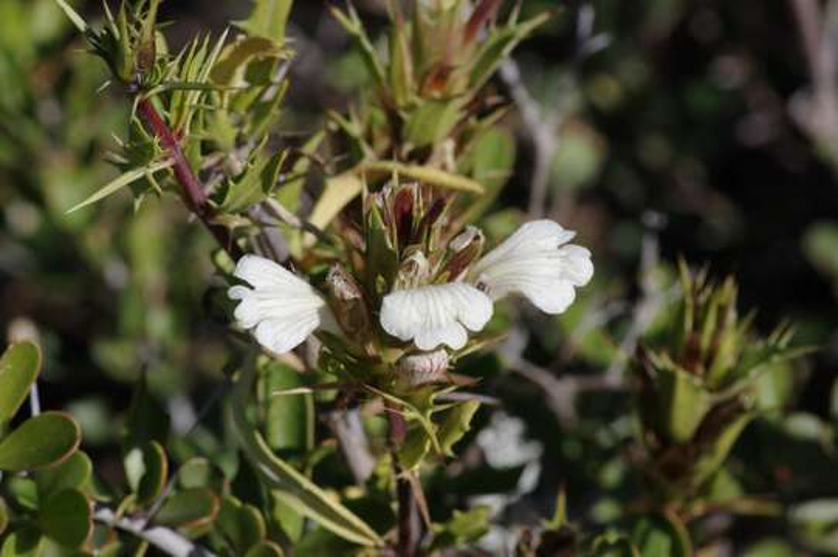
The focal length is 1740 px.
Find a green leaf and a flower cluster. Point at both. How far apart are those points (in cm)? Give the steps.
Green leaf: at (293, 477), depth: about 38.4 cm
Flower cluster: at (409, 280), depth: about 34.5 cm
Difference in the image plane: about 5.1 cm
Depth difference = 38.4 - 34.5 = 3.9 cm
Straight-line distance = sqrt(difference in the image plane^2 + depth difference^2) = sqrt(5.1^2 + 3.9^2) = 6.4 cm
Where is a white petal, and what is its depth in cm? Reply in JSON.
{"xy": [536, 266], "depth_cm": 35.3}
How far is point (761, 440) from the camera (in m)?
0.519
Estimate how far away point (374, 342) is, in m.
0.351
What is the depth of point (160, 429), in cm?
43.7
